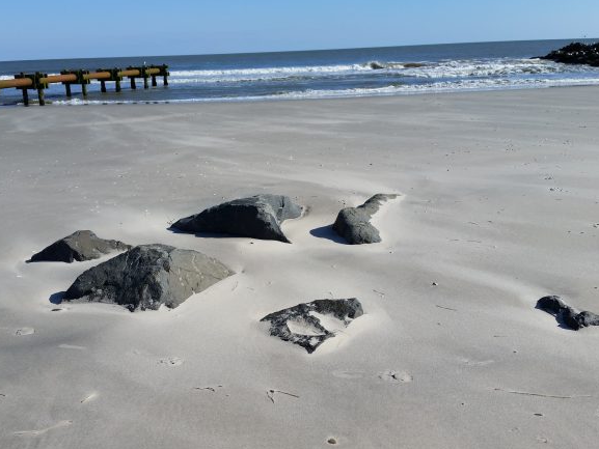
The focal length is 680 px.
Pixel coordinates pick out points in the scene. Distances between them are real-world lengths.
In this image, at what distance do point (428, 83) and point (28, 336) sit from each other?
20686mm

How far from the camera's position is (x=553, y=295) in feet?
11.1

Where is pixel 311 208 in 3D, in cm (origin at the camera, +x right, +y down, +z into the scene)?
(9, -11, 501)

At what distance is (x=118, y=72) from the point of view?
23666 millimetres

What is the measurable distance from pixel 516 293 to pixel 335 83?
21.9m

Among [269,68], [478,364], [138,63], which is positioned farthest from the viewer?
[138,63]

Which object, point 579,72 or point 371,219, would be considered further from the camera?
point 579,72

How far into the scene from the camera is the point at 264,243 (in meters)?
4.12

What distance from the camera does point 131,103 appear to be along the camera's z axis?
56.9 ft

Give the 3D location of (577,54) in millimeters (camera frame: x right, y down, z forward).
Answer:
(16526, -10127, 41288)

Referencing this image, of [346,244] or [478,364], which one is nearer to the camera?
[478,364]

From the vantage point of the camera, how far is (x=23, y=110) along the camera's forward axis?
15.3 meters

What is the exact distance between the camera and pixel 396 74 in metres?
31.7

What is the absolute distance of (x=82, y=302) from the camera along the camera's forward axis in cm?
326

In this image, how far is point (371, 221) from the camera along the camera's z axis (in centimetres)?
459

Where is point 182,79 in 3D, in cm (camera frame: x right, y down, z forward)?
(-594, -735, 3432)

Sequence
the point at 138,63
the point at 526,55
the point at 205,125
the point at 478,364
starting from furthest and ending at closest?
the point at 138,63 → the point at 526,55 → the point at 205,125 → the point at 478,364

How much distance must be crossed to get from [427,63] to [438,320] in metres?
42.2

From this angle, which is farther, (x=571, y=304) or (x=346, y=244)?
(x=346, y=244)

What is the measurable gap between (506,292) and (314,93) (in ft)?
51.9

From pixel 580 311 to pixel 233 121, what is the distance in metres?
8.37

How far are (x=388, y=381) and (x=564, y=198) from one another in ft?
10.4

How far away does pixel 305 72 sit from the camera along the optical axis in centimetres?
3867
